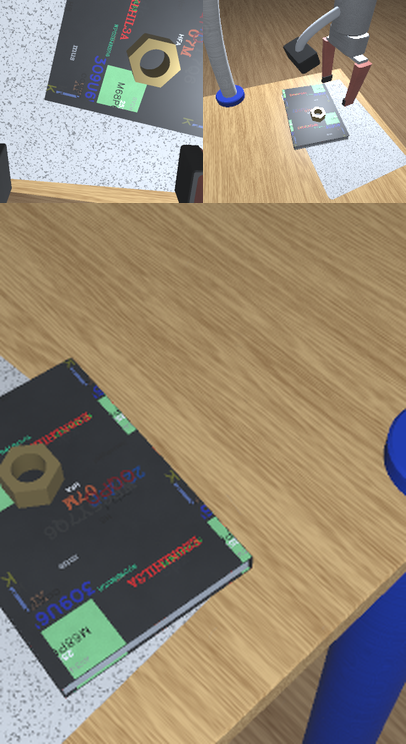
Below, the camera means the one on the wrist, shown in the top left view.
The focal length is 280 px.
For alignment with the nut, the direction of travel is right.
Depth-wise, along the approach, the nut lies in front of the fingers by 5 inches.
